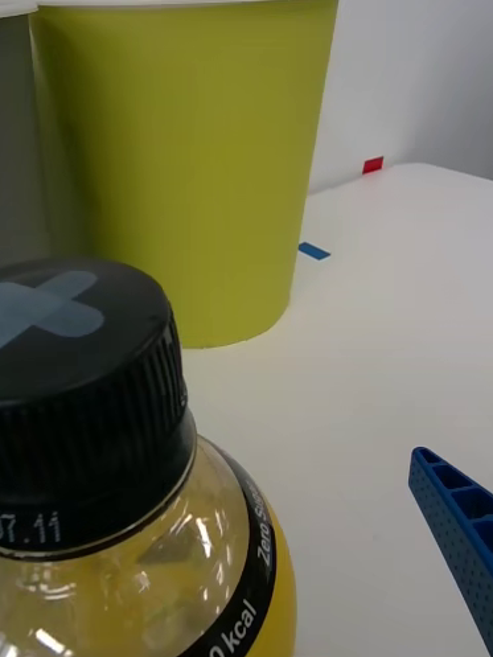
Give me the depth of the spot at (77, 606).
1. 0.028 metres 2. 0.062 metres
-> 2
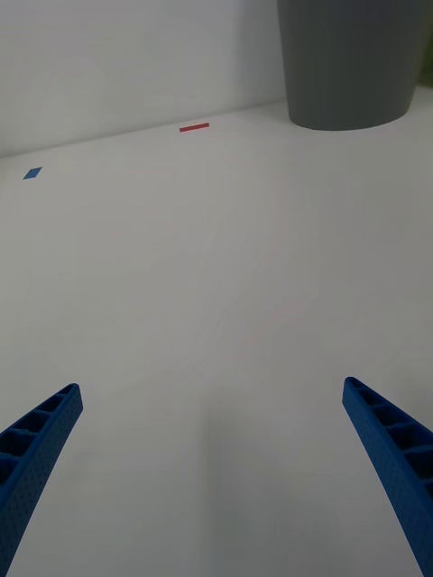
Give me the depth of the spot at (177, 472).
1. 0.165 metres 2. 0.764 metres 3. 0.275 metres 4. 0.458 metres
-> 1
